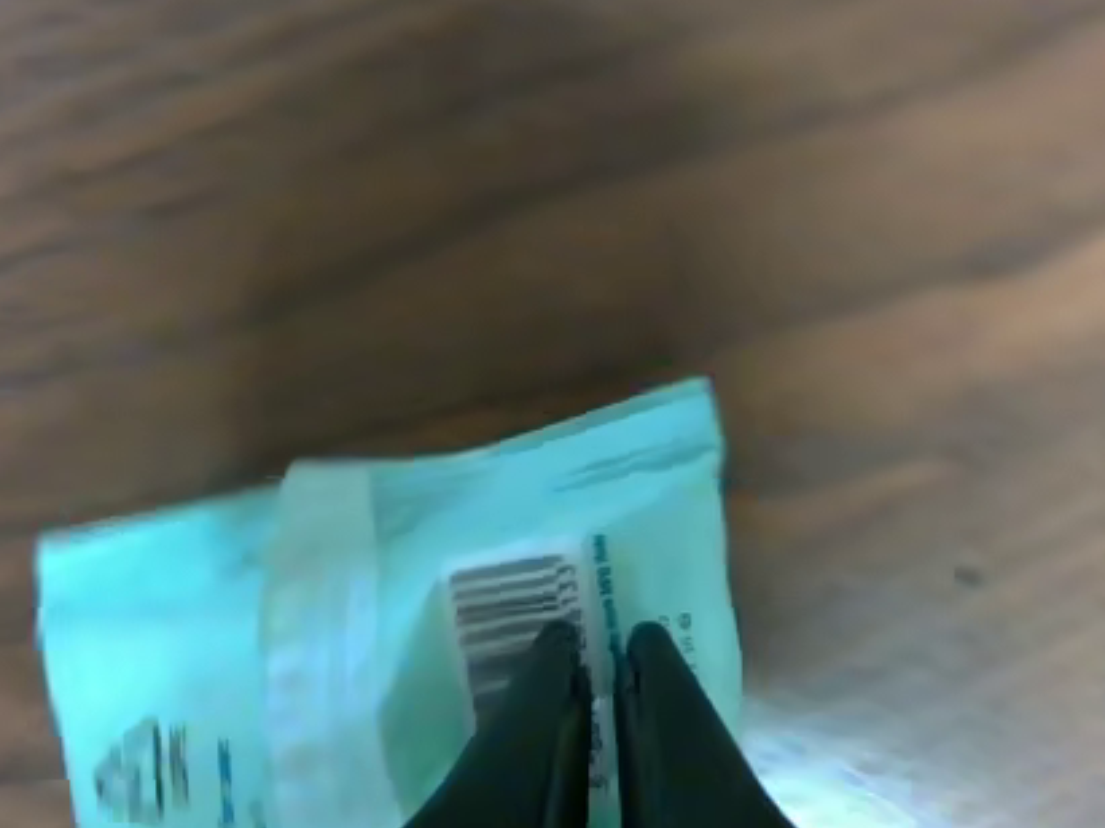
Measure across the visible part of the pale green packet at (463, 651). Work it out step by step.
Real size ≈ 8.2 cm
Edges: (61, 737), (732, 595)
Size in pixels = √((732 - 61)² + (737 - 595)²) = 686 px
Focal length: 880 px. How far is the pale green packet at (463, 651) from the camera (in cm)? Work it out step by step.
Distance from the camera = focal length × real size / size in pixels = 880 × 8.2 / 686 = 10.5 cm
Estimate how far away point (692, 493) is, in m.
0.106
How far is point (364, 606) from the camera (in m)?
0.096
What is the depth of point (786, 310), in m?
0.113
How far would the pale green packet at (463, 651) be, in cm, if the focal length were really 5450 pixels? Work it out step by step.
Distance from the camera = focal length × real size / size in pixels = 5450 × 8.2 / 686 = 65.1 cm
